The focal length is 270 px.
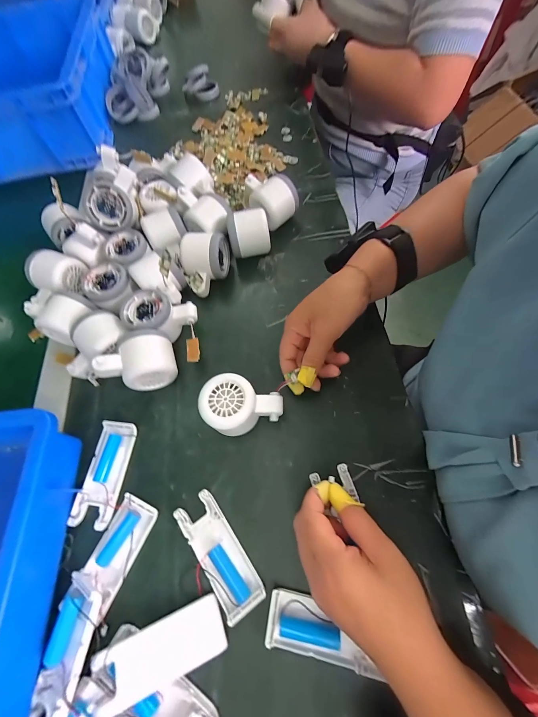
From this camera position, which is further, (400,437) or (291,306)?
(291,306)

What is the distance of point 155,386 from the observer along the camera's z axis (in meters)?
0.326

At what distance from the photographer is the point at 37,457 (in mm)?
238

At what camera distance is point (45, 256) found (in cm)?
37.0

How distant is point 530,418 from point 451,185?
0.254 meters

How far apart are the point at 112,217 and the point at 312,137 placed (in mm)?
386

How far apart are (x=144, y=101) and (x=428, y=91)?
550 mm

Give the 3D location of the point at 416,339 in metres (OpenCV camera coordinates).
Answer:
(0.579, -0.072, 1.063)

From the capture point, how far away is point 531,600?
0.172 meters

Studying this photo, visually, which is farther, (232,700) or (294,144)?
(294,144)

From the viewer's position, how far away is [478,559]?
207 mm

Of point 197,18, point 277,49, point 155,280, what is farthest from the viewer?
point 197,18

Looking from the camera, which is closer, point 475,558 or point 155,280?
point 475,558

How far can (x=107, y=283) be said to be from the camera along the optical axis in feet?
1.145

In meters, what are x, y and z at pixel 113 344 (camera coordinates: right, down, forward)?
(-0.182, -0.015, 0.315)

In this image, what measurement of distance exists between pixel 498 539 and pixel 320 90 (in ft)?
2.728

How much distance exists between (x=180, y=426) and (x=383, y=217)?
735mm

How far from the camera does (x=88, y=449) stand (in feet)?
1.002

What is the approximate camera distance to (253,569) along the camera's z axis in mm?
249

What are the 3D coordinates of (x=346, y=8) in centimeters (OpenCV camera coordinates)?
(13.4, -60.5, 48.7)

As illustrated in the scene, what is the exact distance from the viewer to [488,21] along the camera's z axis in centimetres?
41.8

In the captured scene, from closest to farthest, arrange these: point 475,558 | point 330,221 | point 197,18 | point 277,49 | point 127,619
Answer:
point 475,558
point 127,619
point 330,221
point 277,49
point 197,18

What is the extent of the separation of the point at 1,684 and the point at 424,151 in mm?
1052
